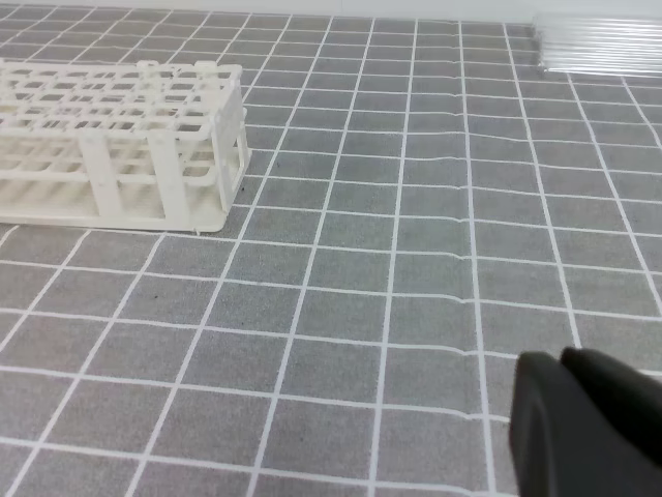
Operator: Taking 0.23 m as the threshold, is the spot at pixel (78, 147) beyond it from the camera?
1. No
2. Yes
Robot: 2
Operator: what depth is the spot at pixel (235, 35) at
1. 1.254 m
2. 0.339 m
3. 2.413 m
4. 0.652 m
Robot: 4
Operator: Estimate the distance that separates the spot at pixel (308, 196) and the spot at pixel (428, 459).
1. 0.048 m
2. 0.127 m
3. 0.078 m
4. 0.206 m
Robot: 4
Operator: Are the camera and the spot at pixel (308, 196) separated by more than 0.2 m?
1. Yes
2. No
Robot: 1
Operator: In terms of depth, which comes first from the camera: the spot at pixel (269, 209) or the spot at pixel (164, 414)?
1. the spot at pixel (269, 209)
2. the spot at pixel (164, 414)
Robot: 2
